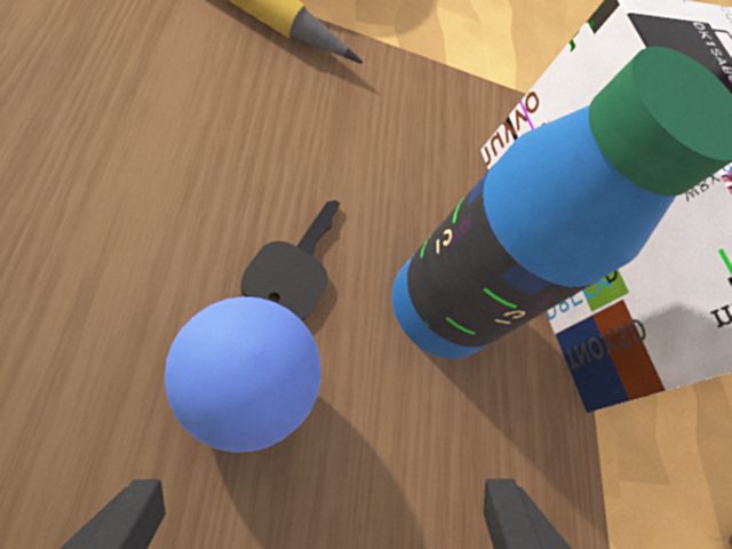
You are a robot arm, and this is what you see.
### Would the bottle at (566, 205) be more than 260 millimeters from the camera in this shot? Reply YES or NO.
NO

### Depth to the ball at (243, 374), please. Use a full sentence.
The ball at (243, 374) has a depth from the camera of 128 millimeters.

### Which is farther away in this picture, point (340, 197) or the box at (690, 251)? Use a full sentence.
Comparing the box at (690, 251) and point (340, 197), the more distant object is point (340, 197).

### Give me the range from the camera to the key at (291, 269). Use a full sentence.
The camera depth at the key at (291, 269) is 187 millimeters.

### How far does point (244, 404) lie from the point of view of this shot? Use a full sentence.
The image puts point (244, 404) at a depth of 128 millimeters.

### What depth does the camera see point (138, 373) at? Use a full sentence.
The camera is separated from point (138, 373) by 160 millimeters.

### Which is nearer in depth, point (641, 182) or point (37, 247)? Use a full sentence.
The nearer to the camera, of point (641, 182) and point (37, 247), is point (641, 182).

